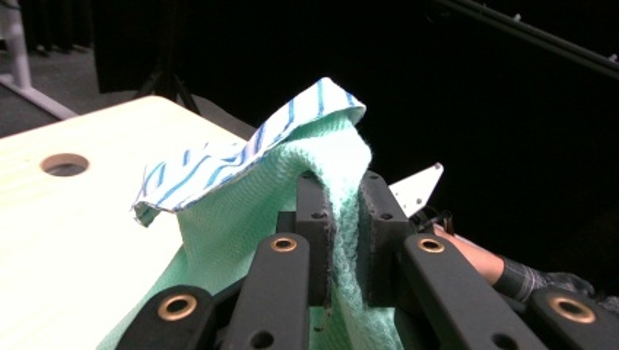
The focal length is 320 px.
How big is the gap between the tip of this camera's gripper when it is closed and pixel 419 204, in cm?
26.8

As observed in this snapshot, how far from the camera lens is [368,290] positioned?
0.08 m

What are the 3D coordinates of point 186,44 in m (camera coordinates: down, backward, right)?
(-0.633, -1.523, -0.597)

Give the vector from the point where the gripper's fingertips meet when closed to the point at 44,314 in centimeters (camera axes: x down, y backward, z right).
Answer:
(11.2, -15.6, -23.6)

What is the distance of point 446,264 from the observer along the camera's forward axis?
65mm

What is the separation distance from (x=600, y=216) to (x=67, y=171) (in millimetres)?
1489

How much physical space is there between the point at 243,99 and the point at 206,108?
0.825ft

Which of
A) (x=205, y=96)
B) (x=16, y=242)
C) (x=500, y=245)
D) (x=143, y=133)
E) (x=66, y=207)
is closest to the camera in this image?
(x=16, y=242)

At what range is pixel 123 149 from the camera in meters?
0.46

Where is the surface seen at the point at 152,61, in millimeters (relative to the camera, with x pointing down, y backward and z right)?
(-539, -1495, -746)

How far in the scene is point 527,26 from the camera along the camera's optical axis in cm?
98.9

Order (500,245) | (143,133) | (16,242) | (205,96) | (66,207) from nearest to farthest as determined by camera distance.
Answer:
(16,242) < (66,207) < (143,133) < (500,245) < (205,96)

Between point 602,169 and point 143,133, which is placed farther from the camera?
point 602,169

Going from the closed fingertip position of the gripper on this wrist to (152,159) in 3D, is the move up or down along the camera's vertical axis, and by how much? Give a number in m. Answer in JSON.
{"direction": "up", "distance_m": 0.031}

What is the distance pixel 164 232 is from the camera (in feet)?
1.23

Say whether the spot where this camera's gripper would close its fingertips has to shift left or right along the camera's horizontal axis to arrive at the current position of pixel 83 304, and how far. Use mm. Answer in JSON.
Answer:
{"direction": "left", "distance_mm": 214}

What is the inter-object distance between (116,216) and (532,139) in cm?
123.5

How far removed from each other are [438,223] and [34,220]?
0.45 meters

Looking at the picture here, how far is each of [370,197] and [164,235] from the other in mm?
346

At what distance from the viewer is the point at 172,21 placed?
138.3cm

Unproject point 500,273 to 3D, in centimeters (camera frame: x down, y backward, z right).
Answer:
(12.9, -41.3, 25.0)

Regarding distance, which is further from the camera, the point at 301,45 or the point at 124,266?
the point at 301,45

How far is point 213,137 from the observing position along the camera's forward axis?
56.4cm

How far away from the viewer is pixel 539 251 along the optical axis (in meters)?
1.23

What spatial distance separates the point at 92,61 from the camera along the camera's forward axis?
2.00m

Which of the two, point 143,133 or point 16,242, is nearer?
point 16,242

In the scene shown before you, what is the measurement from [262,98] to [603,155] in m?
1.29
